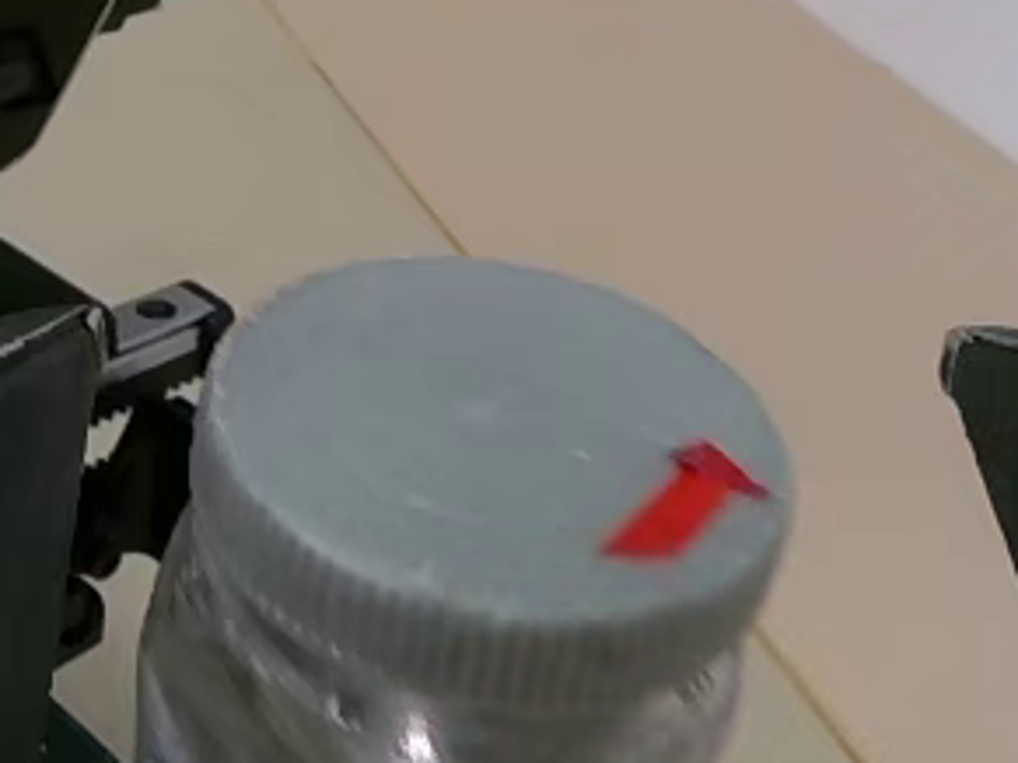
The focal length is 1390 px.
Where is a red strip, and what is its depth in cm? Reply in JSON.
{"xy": [711, 481], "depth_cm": 9.1}
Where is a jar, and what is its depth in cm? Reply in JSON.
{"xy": [470, 558], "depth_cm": 8.6}
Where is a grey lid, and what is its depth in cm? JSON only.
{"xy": [432, 435], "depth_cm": 9.3}
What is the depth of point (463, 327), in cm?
10.4
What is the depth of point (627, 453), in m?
0.10
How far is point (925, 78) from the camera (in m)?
0.82
